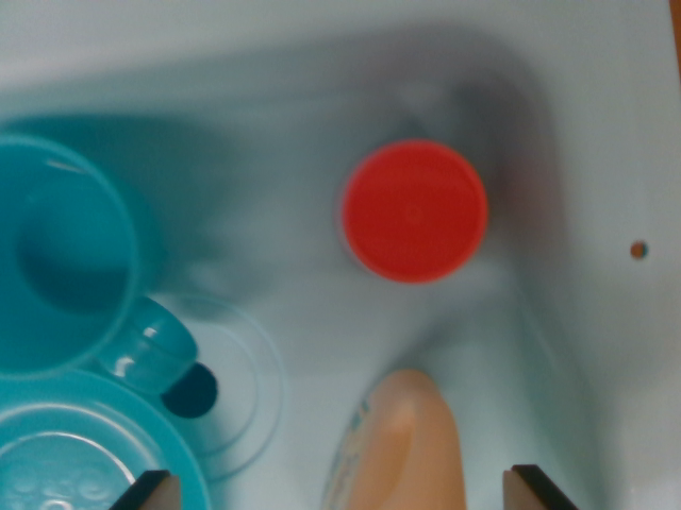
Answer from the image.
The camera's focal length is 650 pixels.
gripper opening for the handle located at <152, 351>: 0.019 metres.
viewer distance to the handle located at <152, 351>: 0.162 metres.
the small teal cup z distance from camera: 0.192 metres.
